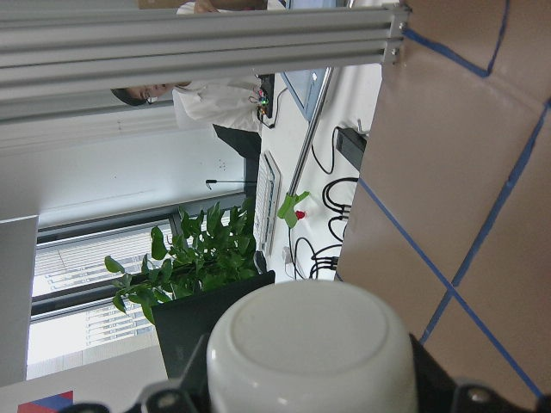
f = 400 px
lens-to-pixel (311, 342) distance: 11.1 centimetres
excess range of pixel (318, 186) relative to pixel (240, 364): 89.5 centimetres
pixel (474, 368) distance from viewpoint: 49.6 centimetres
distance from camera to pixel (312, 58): 46.2 centimetres
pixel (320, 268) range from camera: 95.8 centimetres
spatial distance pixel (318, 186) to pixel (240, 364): 90.7 centimetres
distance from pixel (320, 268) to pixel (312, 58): 59.4 centimetres
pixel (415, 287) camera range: 58.2 centimetres
